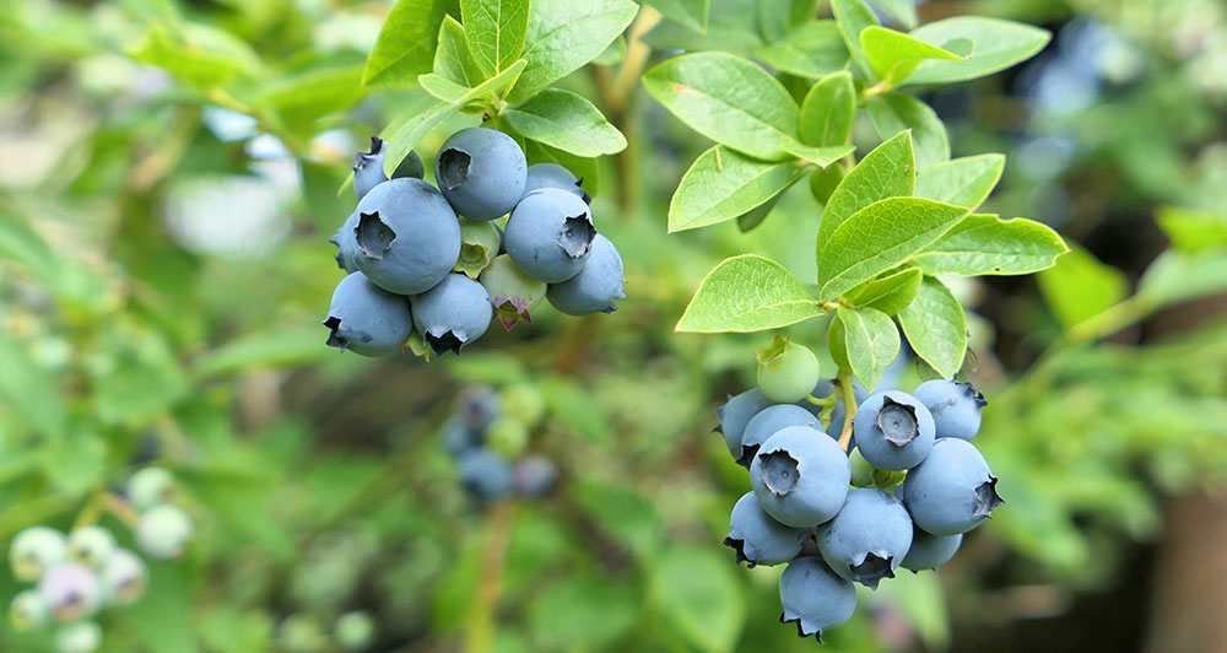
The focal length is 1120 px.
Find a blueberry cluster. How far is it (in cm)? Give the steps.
Location: (464, 248)
Opposite edges: (341, 268), (592, 224)
Size in pixels = √((592 − 341)² + (268 − 224)²) = 255 px
Physical size ≈ 3.3 cm
Depth = focal length × physical size / size in pixels = 1120 × 3.3 / 255 = 14.5 cm
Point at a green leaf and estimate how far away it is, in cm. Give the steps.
Location: (993, 248)
Opposite edges: (912, 258), (1064, 242)
Size in pixels = √((1064 − 912)² + (258 − 242)²) = 153 px
Physical size ≈ 2.1 cm
Depth = focal length × physical size / size in pixels = 1120 × 2.1 / 153 = 15.4 cm
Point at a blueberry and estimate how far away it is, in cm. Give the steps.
Location: (406, 236)
Opposite edges: (400, 179), (412, 293)
Size in pixels = √((412 − 400)² + (293 − 179)²) = 115 px
Physical size ≈ 1.4 cm
Depth = focal length × physical size / size in pixels = 1120 × 1.4 / 115 = 13.6 cm
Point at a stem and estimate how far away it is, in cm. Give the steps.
Location: (848, 405)
Opposite edges: (844, 368), (847, 449)
Size in pixels = √((847 − 844)² + (449 − 368)²) = 81 px
Physical size ≈ 1.1 cm
Depth = focal length × physical size / size in pixels = 1120 × 1.1 / 81 = 15.2 cm
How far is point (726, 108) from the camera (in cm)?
16.7
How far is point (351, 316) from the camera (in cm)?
14.3
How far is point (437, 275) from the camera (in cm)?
14.0
